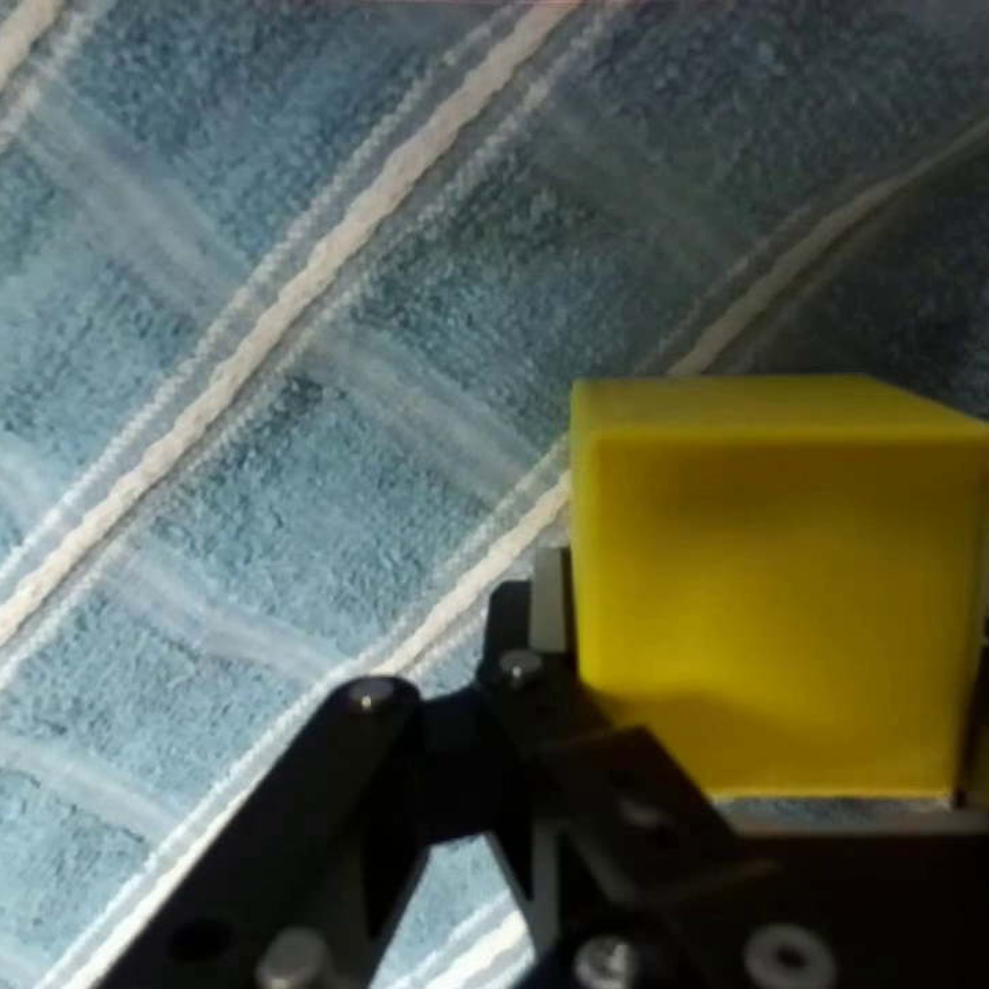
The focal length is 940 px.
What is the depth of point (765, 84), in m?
0.133
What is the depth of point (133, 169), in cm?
14.0
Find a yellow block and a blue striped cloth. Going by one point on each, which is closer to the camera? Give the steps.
Yellow block: pixel (782, 496), depth ≈ 11.5 cm
Blue striped cloth: pixel (158, 279), depth ≈ 14.5 cm
Compare the depths: 11.5 < 14.5
Closer to the camera: yellow block
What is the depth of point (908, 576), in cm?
11.7
